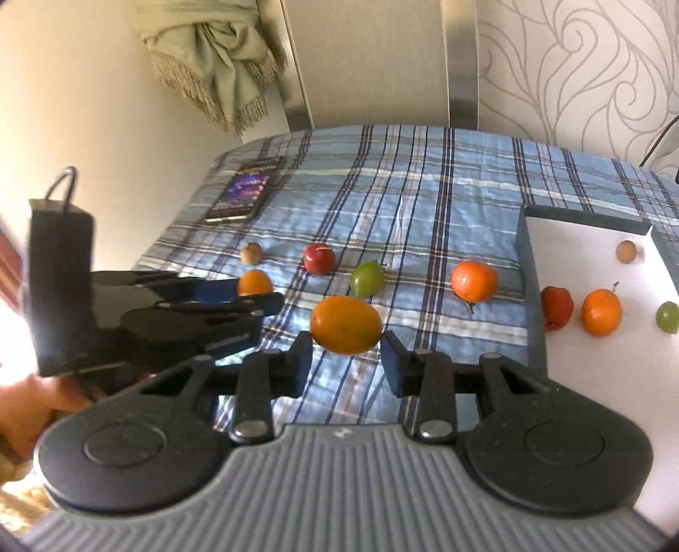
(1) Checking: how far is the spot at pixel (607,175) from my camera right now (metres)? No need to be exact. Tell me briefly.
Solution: The spot at pixel (607,175) appears at a camera distance of 0.34 metres.
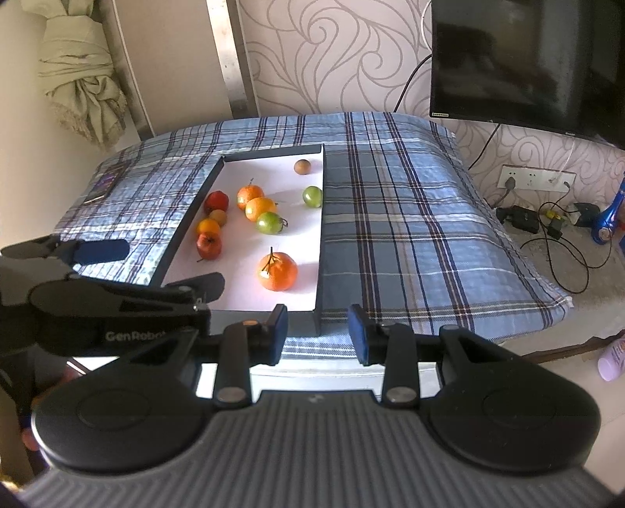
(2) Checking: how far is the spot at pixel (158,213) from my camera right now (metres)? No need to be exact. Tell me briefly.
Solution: The spot at pixel (158,213) appears at a camera distance of 0.43 metres.
